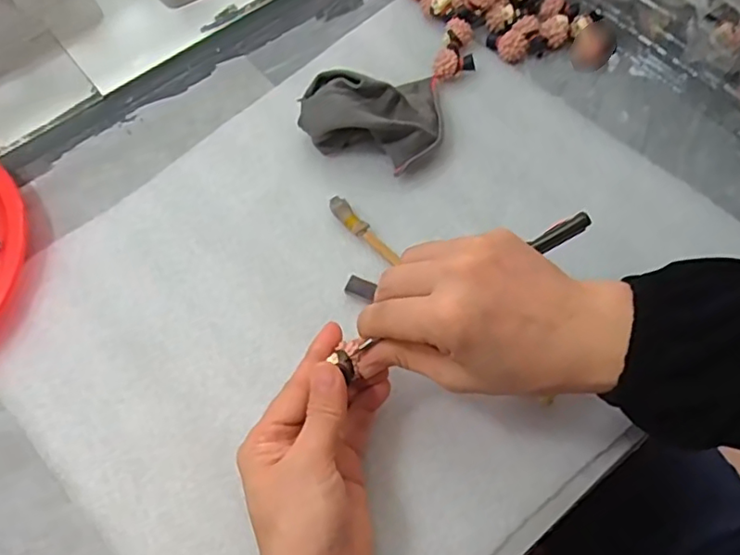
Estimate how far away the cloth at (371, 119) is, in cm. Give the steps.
Endpoints: (297, 121), (442, 121)
True size ~ 10.0 cm
Apparent size = 442 - 297 = 145 px
Focal length ~ 610 px
Distance = focal length * true size / apparent size = 610 * 10.0 / 145 = 42.1 cm
